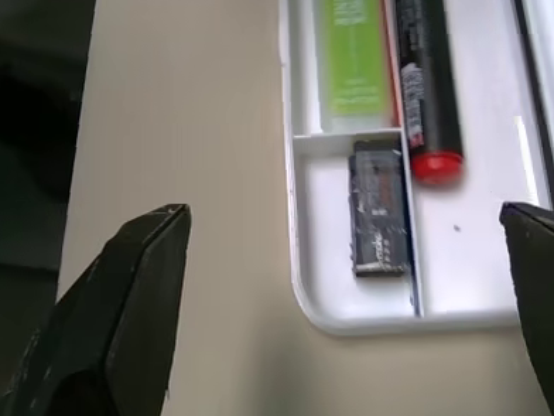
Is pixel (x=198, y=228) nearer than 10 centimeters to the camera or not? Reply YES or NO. NO.
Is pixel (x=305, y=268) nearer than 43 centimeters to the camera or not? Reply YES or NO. YES.
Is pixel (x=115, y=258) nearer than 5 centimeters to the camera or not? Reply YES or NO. NO.
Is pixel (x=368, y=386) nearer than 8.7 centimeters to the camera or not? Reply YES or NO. NO.
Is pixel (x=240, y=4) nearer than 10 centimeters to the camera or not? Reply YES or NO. NO.
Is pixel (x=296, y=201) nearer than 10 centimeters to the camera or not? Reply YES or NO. NO.
